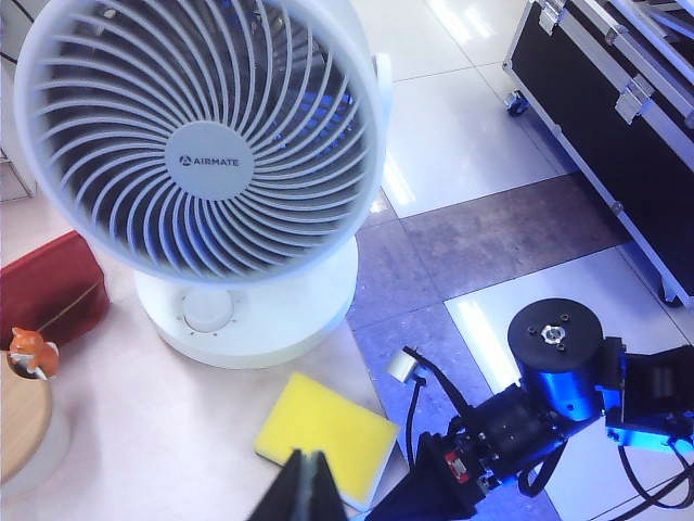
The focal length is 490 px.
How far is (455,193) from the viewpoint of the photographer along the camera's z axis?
1.60m

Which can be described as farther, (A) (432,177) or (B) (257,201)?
(A) (432,177)

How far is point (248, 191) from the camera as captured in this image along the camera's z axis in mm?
280

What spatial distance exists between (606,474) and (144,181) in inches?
50.24

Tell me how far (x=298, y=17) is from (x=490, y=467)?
324 mm

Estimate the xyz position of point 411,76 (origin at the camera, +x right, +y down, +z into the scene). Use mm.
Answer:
(214, -719, 1916)

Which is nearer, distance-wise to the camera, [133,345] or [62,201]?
[62,201]

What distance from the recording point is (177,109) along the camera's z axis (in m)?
0.24

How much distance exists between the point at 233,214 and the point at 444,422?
3.381ft

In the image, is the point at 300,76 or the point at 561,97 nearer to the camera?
the point at 300,76

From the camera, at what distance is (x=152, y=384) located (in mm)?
435

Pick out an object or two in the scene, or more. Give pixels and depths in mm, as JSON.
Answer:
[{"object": "yellow cleaning sponge", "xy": [326, 439], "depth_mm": 393}, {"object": "black flight case", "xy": [618, 119], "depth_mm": 1402}, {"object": "pale tabletop", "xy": [141, 435], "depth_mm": 412}, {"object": "white fan", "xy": [206, 163], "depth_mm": 264}, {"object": "red pouch", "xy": [48, 289], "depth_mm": 410}]

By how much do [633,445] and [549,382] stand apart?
80 millimetres

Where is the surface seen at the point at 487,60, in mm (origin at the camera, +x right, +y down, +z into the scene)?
(535, -822, 2018)

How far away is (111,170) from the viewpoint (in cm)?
26.9

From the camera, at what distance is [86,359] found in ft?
1.45

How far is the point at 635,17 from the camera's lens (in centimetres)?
131.9

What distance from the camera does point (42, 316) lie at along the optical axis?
0.42 m
